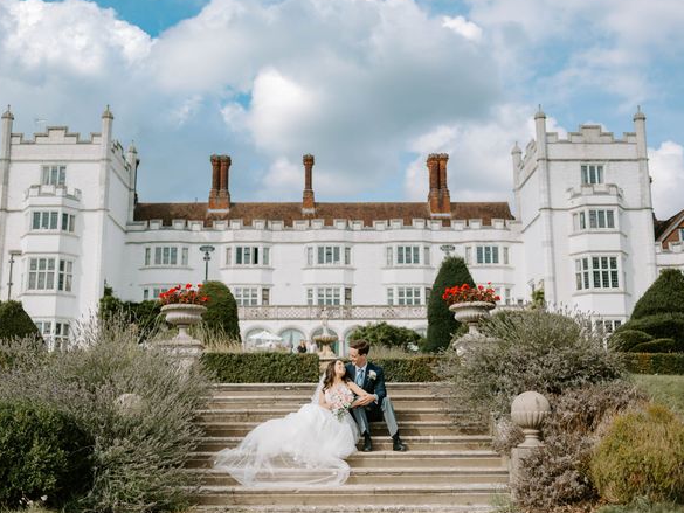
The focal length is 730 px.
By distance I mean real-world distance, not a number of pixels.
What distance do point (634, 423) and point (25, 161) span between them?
39.6 m

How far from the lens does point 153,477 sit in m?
8.33

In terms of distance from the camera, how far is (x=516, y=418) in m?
8.87

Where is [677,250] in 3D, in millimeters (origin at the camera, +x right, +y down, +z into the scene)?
(19280, -334, 42114)

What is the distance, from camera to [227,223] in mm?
43325

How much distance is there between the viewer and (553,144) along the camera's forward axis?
41282mm

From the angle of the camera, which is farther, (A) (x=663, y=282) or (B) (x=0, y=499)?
(A) (x=663, y=282)

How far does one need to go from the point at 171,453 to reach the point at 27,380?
2393 millimetres

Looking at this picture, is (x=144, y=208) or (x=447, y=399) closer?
(x=447, y=399)

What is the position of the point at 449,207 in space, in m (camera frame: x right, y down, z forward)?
(6.79, -3.10, 46.19)

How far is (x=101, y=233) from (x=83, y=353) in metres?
30.8

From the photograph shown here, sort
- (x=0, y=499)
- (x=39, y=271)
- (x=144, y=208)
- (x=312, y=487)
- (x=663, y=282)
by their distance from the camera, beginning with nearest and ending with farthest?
(x=0, y=499)
(x=312, y=487)
(x=663, y=282)
(x=39, y=271)
(x=144, y=208)

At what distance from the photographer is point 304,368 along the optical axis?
15280 millimetres

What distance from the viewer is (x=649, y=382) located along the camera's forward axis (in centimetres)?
1531

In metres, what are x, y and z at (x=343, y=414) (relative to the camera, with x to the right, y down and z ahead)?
(0.02, 2.22, 10.25)

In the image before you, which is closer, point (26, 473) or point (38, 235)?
point (26, 473)

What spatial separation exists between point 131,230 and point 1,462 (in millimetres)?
37274

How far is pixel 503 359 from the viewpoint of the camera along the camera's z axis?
11555mm

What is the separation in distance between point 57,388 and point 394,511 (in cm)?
437

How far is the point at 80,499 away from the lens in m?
7.96

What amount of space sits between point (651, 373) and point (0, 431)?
15.6 meters

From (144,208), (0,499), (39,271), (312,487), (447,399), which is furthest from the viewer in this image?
(144,208)

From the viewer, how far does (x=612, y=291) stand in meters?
38.7
